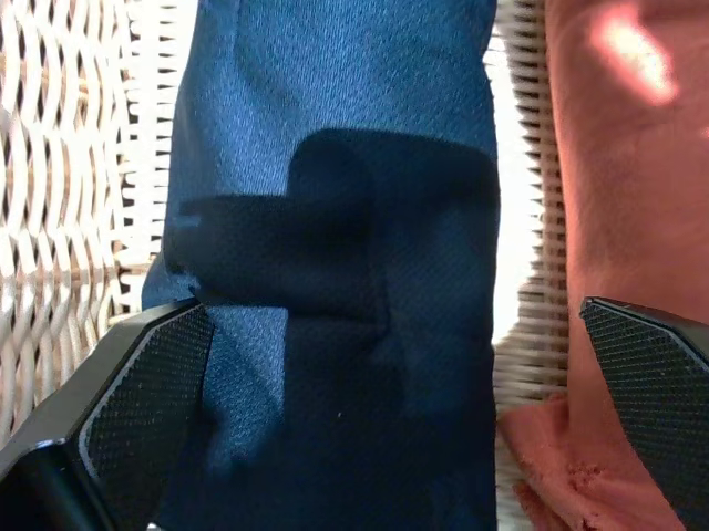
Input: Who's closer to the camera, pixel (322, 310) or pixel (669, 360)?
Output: pixel (669, 360)
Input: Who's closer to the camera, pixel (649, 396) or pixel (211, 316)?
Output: pixel (649, 396)
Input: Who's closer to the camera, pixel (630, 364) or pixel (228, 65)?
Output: pixel (630, 364)
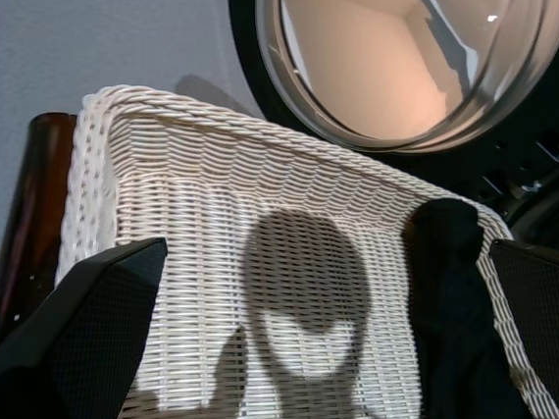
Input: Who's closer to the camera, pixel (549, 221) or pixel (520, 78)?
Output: pixel (520, 78)
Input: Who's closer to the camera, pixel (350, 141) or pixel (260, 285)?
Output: pixel (260, 285)
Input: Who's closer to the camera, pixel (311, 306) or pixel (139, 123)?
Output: pixel (139, 123)
